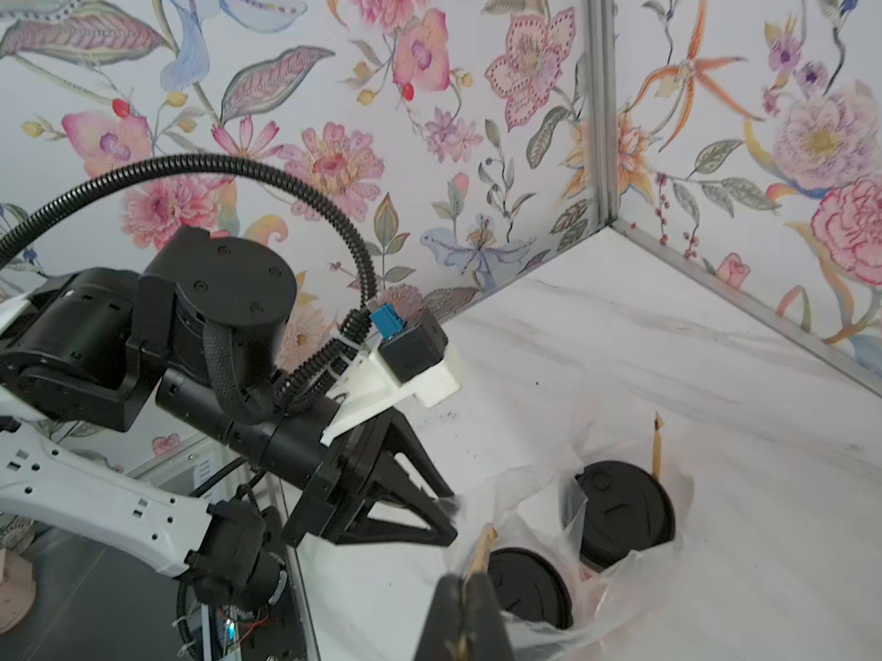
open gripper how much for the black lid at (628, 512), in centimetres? The black lid at (628, 512) is roughly 6.6 centimetres across.
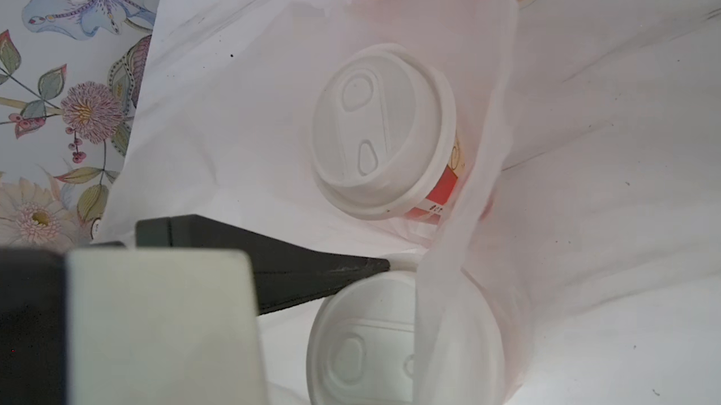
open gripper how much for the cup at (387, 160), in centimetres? The cup at (387, 160) is roughly 7.6 centimetres across.
